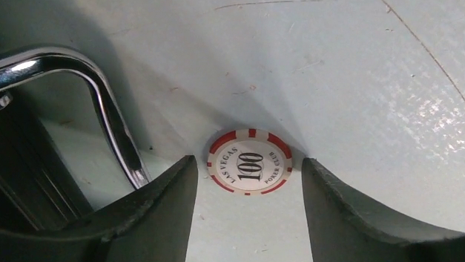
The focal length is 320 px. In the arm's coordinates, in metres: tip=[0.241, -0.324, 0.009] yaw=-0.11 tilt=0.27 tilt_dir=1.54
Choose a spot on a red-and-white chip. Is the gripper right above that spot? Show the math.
Red-and-white chip: at (250, 158)
Where the gripper would land: (246, 163)
Offset right in the picture ≈ 0.002 m
Offset up in the picture ≈ 0.003 m
Picture right, in the arm's axes = (cos(yaw), sin(yaw)) = (cos(-0.11), sin(-0.11)) = (0.994, -0.110)
Picture up, in the arm's axes = (-sin(yaw), cos(yaw)) = (0.110, 0.994)
Move = offset right × picture right + offset up × picture up = 0.002 × (0.994, -0.110) + 0.003 × (0.110, 0.994) = (0.002, 0.003) m
Target = tip + move = (0.241, -0.324) + (0.002, 0.003) = (0.243, -0.321) m
Length of the move = √(0.002² + 0.003²) = 0.004 m
Lined up (within 0.02 m)? 0.004 < 0.02, so yes
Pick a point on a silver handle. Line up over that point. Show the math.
Silver handle: at (14, 69)
Where the gripper would land: (246, 163)
Offset right in the picture ≈ -0.071 m
Offset up in the picture ≈ 0.058 m
Picture right, in the arm's axes = (cos(yaw), sin(yaw)) = (cos(-0.11), sin(-0.11)) = (0.994, -0.110)
Picture up, in the arm's axes = (-sin(yaw), cos(yaw)) = (0.110, 0.994)
Move = offset right × picture right + offset up × picture up = -0.071 × (0.994, -0.110) + 0.058 × (0.110, 0.994) = (-0.064, 0.065) m
Target = tip + move = (0.241, -0.324) + (-0.064, 0.065) = (0.177, -0.259) m
Length of the move = √((-0.064)² + 0.065²) = 0.091 m
Lined up before moving (within 0.02 m)? 0.091 ≥ 0.02, so no
